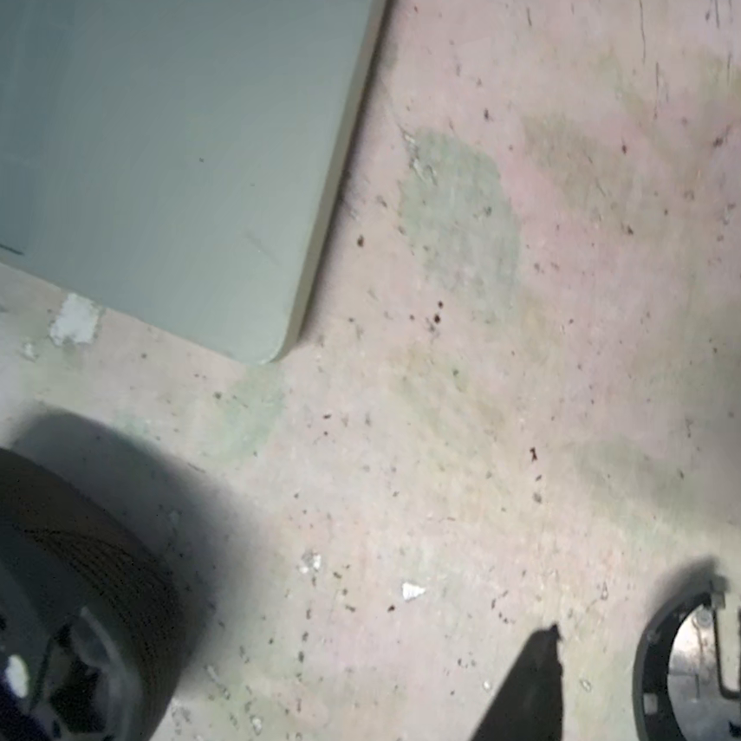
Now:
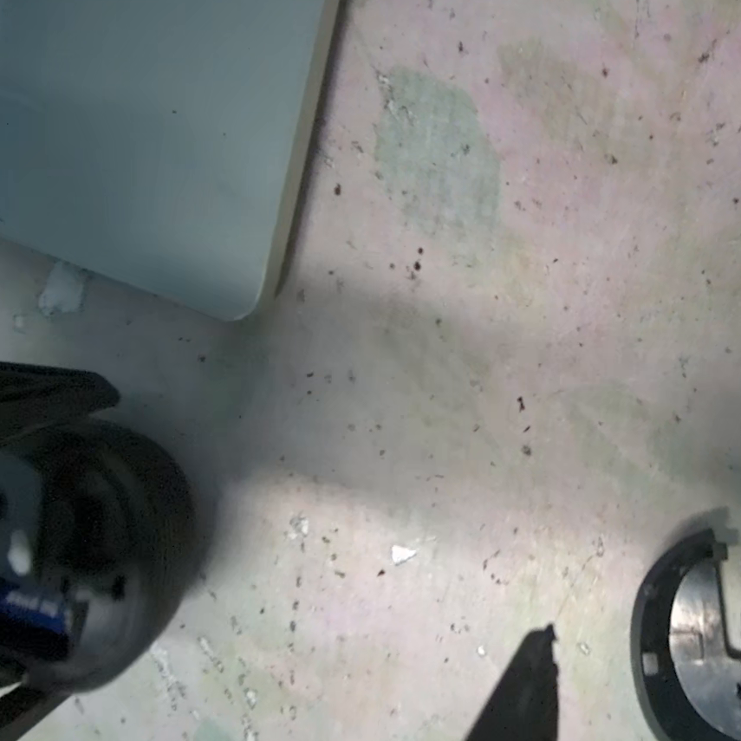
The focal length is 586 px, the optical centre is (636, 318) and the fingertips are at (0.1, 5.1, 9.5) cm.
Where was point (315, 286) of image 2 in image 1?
[334, 332]
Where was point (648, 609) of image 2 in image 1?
[649, 653]
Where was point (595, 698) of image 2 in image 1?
[595, 732]
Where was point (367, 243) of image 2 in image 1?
[388, 293]
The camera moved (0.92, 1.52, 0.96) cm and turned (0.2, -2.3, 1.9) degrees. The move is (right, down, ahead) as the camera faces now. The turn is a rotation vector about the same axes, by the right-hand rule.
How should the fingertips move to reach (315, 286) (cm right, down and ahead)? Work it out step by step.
Same point in image 1: (334, 332)
Lens distortion: small
With the camera's turn undone = (334, 332) rotated by (-0.2, 2.3, -1.9) degrees = (364, 343)
Disparity in y = 343 - 286 = 57 px
Pixels from centre = 343 - 318 = 25 px
Depth = (focal length * move down - pixels from centre * move ahead) / disparity = (586 * 1.52 - 25 * 0.96) / 57 = (890.72 - 24) / 57 = 866.72 / 57 = 15.2 cm
Right of the camera = (x - centre x) * depth / focal length = (315 - 636) * 15.2 / 586 = -8.3 cm
Down from the camera = (y - centre y) * depth / focal length = (286 - 318) * 15.2 / 586 = -0.8 cm
From the fingertips = (right, down, depth) - fingertips = (-8.3, -0.8, 15.2) - (0.1, 5.1, 9.5) = (-8.4, -5.9, 5.7) cm
Between the fingers? no
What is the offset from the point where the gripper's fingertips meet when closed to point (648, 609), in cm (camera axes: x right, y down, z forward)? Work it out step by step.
Same point in image 1: (649, 653)
Lens distortion: small, but non-square pixels can throw off triangulation
Depth ~ 13.8 cm
Right of the camera ~ 0.3 cm
Down from the camera ~ 6.4 cm
From the fingertips = (right, down, depth) - fingertips = (0.3, 6.4, 13.8) - (0.1, 5.1, 9.5) = (0.2, 1.3, 4.3) cm
Between the fingers? no
